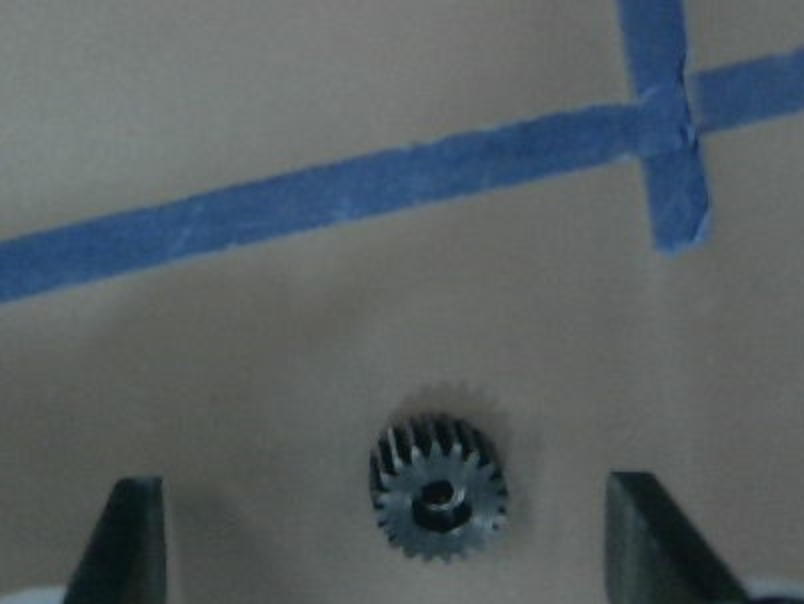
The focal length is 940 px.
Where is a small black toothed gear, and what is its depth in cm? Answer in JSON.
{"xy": [439, 495], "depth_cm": 16.8}
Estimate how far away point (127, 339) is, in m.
0.161
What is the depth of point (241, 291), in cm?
16.0
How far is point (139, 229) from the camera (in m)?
0.156
